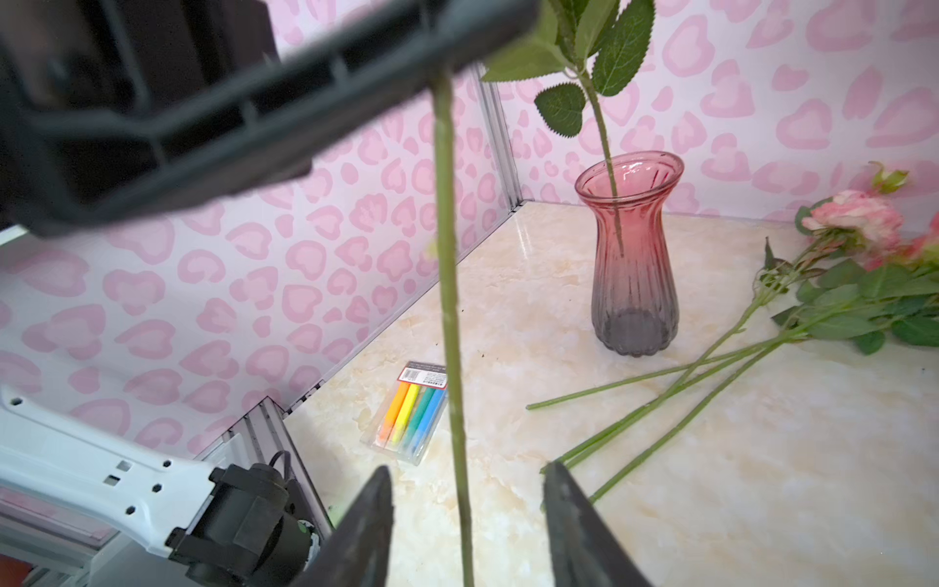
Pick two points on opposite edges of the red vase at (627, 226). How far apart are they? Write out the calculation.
True size ≈ 22.5 cm
Edges: (623, 354), (630, 153)
Size in pixels = √((630 − 623)² + (354 − 153)²) = 201 px
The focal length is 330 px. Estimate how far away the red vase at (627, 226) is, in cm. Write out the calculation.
Depth = focal length × true size ÷ size in pixels = 330 × 22.5 ÷ 201 = 36.9 cm
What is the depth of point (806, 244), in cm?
46.4
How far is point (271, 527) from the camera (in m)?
0.31
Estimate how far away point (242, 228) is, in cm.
54.0
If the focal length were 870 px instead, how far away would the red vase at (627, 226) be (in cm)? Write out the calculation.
Depth = focal length × true size ÷ size in pixels = 870 × 22.5 ÷ 201 = 97.4 cm
